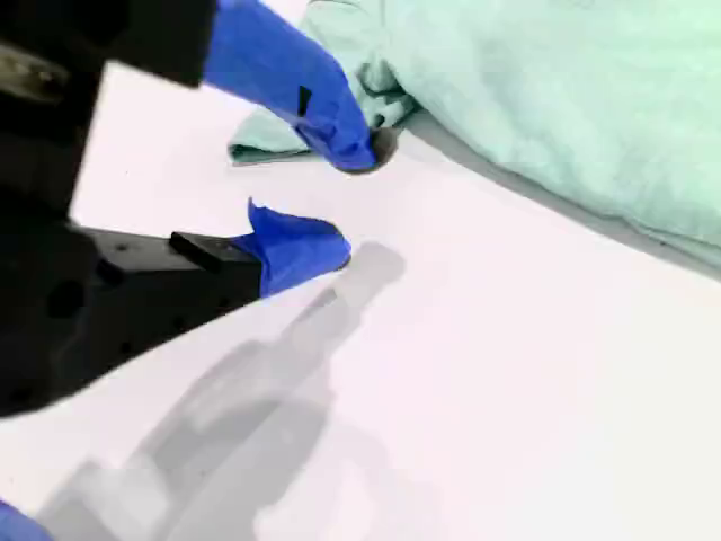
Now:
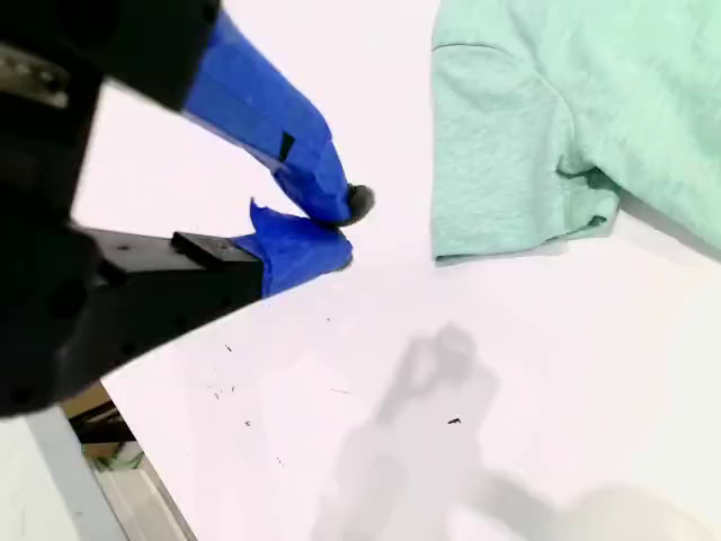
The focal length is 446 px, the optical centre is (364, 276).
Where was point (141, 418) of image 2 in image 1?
out of view
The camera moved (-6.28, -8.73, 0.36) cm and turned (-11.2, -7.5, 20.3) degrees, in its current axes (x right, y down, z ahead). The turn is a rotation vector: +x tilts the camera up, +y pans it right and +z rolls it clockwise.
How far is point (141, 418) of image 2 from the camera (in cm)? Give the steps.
In image 1: out of view, so can't triangulate
Depth ~ 28.5 cm
